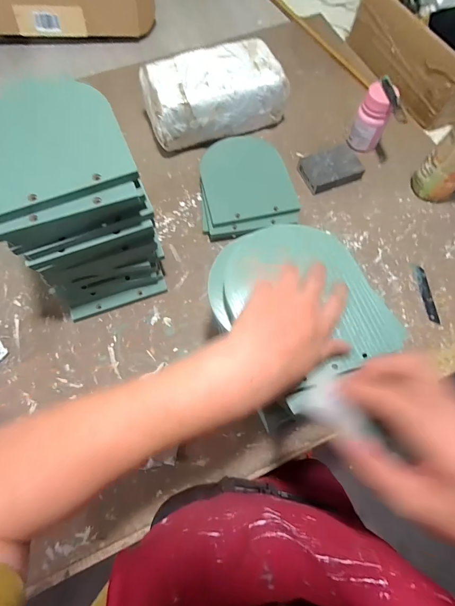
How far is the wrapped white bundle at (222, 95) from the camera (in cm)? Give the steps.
Edges: (145, 111), (285, 74)
True size: about 26.7 cm
Size in pixels = sqrt((285 - 145)^2 + (111 - 74)^2) = 145 px
Focal length: about 310 px
Depth = focal length * true size / size in pixels = 310 * 26.7 / 145 = 57.1 cm
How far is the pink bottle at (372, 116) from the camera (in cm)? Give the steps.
Edges: (380, 81), (350, 147)
True size: about 13.2 cm
Size in pixels = sqrt((380 - 350)^2 + (147 - 81)^2) = 72 px
Depth = focal length * true size / size in pixels = 310 * 13.2 / 72 = 56.8 cm
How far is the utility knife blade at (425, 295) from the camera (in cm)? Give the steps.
Edges: (416, 265), (436, 324)
True size: about 9.9 cm
Size in pixels = sqrt((436 - 416)^2 + (324 - 265)^2) = 62 px
Depth = focal length * true size / size in pixels = 310 * 9.9 / 62 = 49.5 cm
